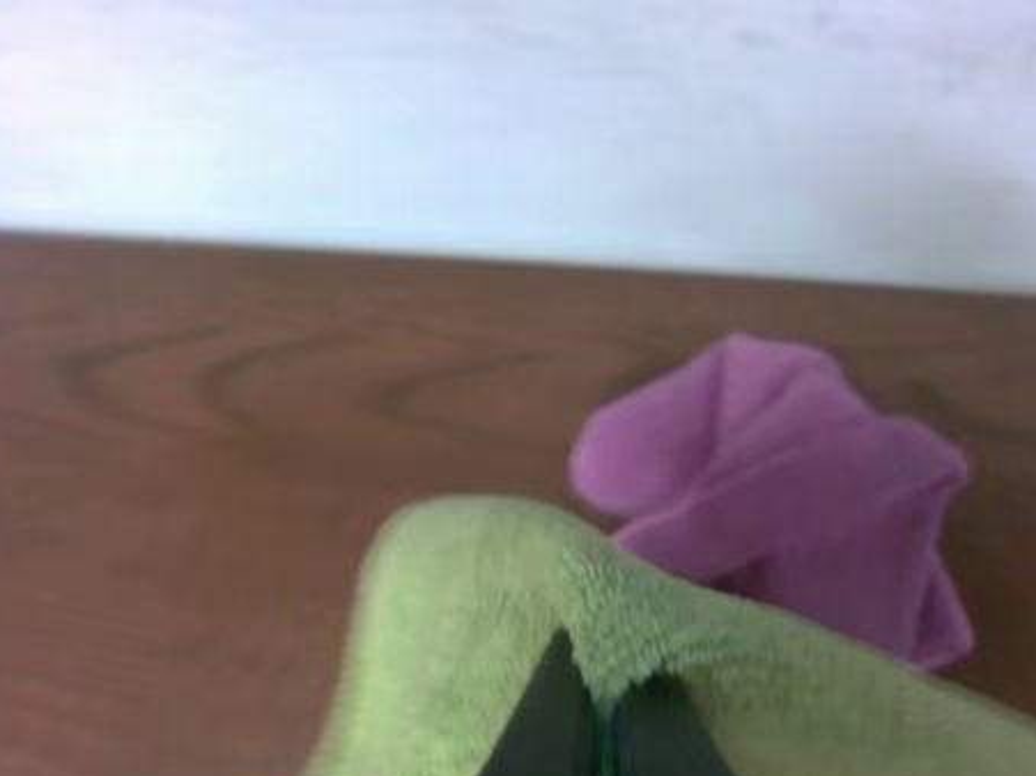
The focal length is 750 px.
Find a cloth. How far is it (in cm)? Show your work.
Pixel: (779, 490)
Endpoints: (603, 409), (939, 534)
Size in pixels = sqrt((939 - 603)**2 + (534 - 409)**2) = 358 px
Real size ~ 16.8 cm
Distance from the camera = focal length * real size / size in pixels = 750 * 16.8 / 358 = 35.2 cm
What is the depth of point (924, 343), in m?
0.42
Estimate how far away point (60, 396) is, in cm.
45.2
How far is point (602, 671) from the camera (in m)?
0.08
